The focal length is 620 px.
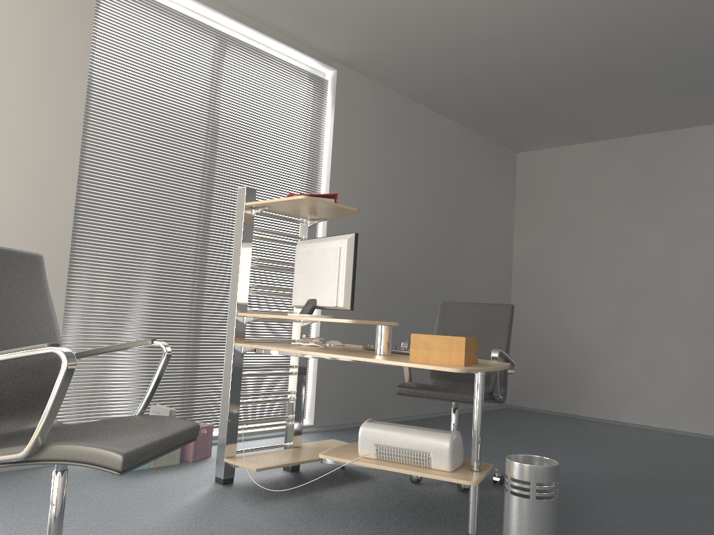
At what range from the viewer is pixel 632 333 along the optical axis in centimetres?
628

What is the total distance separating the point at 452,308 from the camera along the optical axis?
399cm

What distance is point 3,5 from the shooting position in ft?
10.6

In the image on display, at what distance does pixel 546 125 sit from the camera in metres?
6.33

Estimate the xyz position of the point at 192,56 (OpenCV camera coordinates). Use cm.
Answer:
(-111, -142, 415)

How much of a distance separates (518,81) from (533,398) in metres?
3.53

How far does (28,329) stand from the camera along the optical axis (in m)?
1.90

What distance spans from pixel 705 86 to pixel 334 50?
3.08 metres

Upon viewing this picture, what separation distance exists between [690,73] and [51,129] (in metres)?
4.63

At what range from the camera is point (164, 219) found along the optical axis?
3.98 metres

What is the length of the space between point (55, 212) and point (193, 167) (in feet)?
3.27

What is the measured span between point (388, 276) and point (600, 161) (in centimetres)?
289

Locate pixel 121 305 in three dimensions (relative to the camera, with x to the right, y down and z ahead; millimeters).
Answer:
(-1429, 231, 3754)

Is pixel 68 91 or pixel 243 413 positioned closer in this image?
pixel 68 91

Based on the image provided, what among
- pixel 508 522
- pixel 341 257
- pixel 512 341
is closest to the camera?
pixel 508 522

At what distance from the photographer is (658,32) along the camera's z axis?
426cm

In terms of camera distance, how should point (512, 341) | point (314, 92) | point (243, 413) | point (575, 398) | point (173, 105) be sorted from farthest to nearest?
point (512, 341)
point (575, 398)
point (314, 92)
point (243, 413)
point (173, 105)

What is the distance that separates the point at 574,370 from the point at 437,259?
2013mm

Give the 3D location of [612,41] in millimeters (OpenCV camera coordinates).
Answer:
(1832, -1622, 4432)

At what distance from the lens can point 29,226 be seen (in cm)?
331

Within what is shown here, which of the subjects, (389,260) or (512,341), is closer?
(389,260)

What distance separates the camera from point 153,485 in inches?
122

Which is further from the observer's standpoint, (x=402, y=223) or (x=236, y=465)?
(x=402, y=223)
